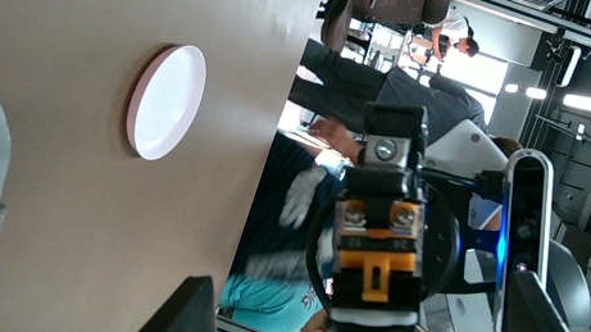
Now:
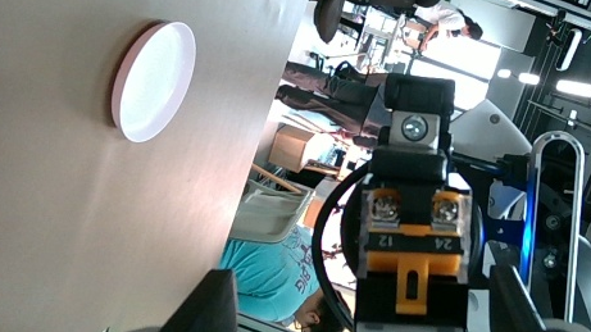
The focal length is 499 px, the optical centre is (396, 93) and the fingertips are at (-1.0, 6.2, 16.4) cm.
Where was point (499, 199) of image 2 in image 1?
[480, 211]
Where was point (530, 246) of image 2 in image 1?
[504, 253]
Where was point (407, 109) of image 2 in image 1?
[380, 133]
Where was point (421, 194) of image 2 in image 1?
[383, 204]
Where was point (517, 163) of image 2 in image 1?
[493, 178]
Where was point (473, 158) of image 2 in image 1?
[450, 174]
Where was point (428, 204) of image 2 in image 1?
[389, 212]
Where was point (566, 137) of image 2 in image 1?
[536, 155]
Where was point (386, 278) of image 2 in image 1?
[355, 273]
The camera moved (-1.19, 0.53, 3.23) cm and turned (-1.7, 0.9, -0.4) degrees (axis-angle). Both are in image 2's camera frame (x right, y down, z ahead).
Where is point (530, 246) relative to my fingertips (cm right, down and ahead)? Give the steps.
Same point in image 1: (504, 253)
Lens distortion: small
Without the rotation = (504, 253) rotated by (1.7, -0.9, 0.4) degrees = (494, 237)
Shift in x = 494 − 530 = -36 px
Pixels from centre = 494 − 396 = 98 px
Depth = (focal length × move right − pixels from centre × move ahead) ÷ shift = (499 × (-1.19) − 98 × 3.23) ÷ (-36) = (-593.81 − 316.54) ÷ (-36) = -910.35 ÷ (-36) = 25.3 cm
Right of the camera = (x − centre x) × depth ÷ focal length = (530 − 396) × 25.3 ÷ 499 = 6.8 cm
Down from the camera = (y − centre y) × depth ÷ focal length = (246 − 93) × 25.3 ÷ 499 = 7.8 cm
From the fingertips = (right, down, depth) − fingertips = (6.8, 7.8, 25.3) − (-1.0, 6.2, 16.4) = (7.8, 1.6, 8.9) cm
If I closed now, would that point be between the fingertips? no
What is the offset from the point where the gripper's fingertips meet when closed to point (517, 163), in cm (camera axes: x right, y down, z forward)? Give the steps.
Same point in image 1: (493, 178)
Lens distortion: small
Without the rotation = (493, 178) rotated by (1.7, -0.9, 0.4) degrees = (484, 163)
Shift in x = 484 − 517 = -33 px
Pixels from centre = 484 − 396 = 88 px
Depth = (focal length × move right − pixels from centre × move ahead) ÷ shift = (499 × (-1.19) − 88 × 3.23) ÷ (-33) = (-593.81 − 284.24) ÷ (-33) = -878.05 ÷ (-33) = 26.6 cm
Right of the camera = (x − centre x) × depth ÷ focal length = (517 − 396) × 26.6 ÷ 499 = 6.5 cm
Down from the camera = (y − centre y) × depth ÷ focal length = (163 − 93) × 26.6 ÷ 499 = 3.7 cm
From the fingertips = (right, down, depth) − fingertips = (6.5, 3.7, 26.6) − (-1.0, 6.2, 16.4) = (7.5, -2.5, 10.2) cm
If I closed now, would that point be between the fingertips? no
